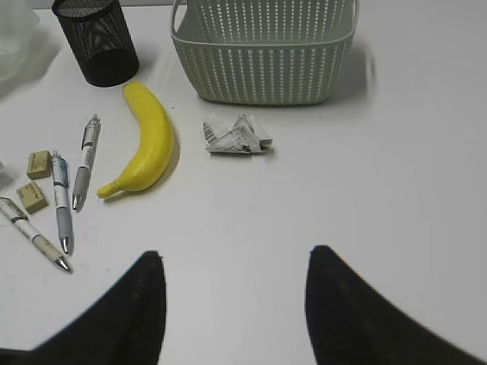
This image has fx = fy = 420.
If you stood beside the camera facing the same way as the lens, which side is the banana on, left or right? left
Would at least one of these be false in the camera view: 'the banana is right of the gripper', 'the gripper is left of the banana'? yes
